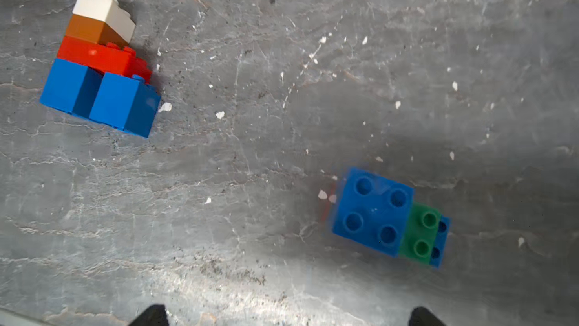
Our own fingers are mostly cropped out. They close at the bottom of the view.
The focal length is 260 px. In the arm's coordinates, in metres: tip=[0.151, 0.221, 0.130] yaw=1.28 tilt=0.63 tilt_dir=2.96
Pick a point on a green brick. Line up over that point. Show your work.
Green brick: at (417, 246)
Going straight down, the gripper lands at: (304, 260)
Gap right in the picture ≈ 0.068 m
Gap up in the picture ≈ 0.017 m
Picture right, in the arm's axes = (cos(yaw), sin(yaw)) = (cos(1.28), sin(1.28)) = (0.287, 0.958)
Picture up, in the arm's axes = (-sin(yaw), cos(yaw)) = (-0.958, 0.287)
Move = gap right × picture right + gap up × picture up = 0.068 × (0.287, 0.958) + 0.017 × (-0.958, 0.287) = (0.003, 0.070) m
Target = tip + move = (0.151, 0.221) + (0.003, 0.070) = (0.154, 0.291) m
Distance to move = √(0.003² + 0.070²) = 0.070 m
Lined up to begin with (within 0.02 m)? 0.070 ≥ 0.02, so no
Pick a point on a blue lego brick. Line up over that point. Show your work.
Blue lego brick: at (126, 104)
Going straight down, the gripper lands at: (304, 260)
Gap right in the picture ≈ -0.141 m
Gap up in the picture ≈ 0.114 m
Picture right, in the arm's axes = (cos(yaw), sin(yaw)) = (cos(1.28), sin(1.28)) = (0.287, 0.958)
Picture up, in the arm's axes = (-sin(yaw), cos(yaw)) = (-0.958, 0.287)
Move = gap right × picture right + gap up × picture up = -0.141 × (0.287, 0.958) + 0.114 × (-0.958, 0.287) = (-0.150, -0.102) m
Target = tip + move = (0.151, 0.221) + (-0.150, -0.102) = (0.001, 0.119) m
Distance to move = √((-0.150)² + (-0.102)²) = 0.181 m
Lined up to begin with (within 0.02 m)? 0.181 ≥ 0.02, so no
